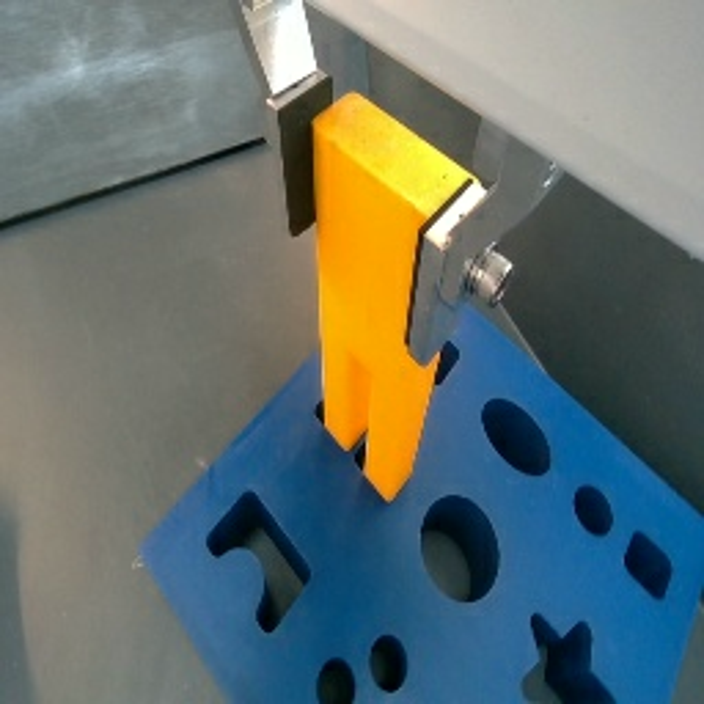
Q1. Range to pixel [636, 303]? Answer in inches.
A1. Roughly 11.1 inches

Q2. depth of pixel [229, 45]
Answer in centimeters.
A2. Roughly 41.3 centimeters

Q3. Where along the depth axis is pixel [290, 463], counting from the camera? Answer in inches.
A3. Roughly 9.6 inches

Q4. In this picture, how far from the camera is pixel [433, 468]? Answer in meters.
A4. Roughly 0.249 meters

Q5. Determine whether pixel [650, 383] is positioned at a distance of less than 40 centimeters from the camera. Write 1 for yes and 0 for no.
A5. 1

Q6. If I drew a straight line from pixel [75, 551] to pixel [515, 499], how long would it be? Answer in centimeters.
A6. Roughly 26.7 centimeters

